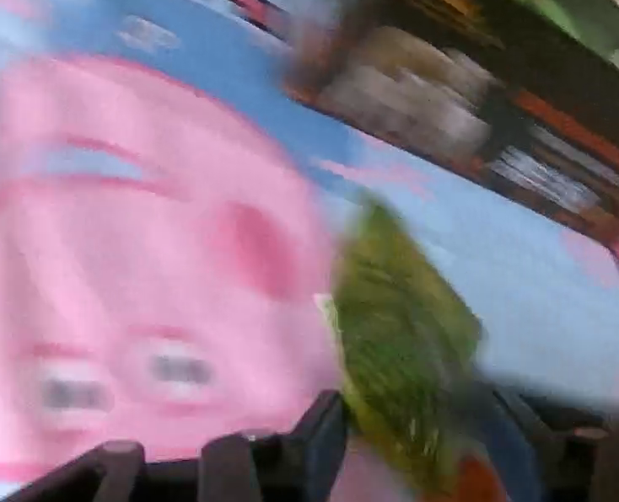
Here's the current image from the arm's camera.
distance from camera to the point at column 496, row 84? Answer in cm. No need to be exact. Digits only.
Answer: 23
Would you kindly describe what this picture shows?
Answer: A blurry view shows a green leaf-like item near dark gripper fingers, above a blue surface printed with a pink cartoon character, with a dark patterned object at the top right.
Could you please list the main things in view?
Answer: A green leaf-like item, a cartoon-printed surface, dark gripper fingers, a dark patterned object
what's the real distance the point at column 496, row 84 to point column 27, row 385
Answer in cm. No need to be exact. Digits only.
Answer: 19
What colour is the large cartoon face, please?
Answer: Pink
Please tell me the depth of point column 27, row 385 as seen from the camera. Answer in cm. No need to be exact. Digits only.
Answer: 14
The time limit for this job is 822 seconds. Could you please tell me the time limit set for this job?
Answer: The time limit for this job is 822 seconds.
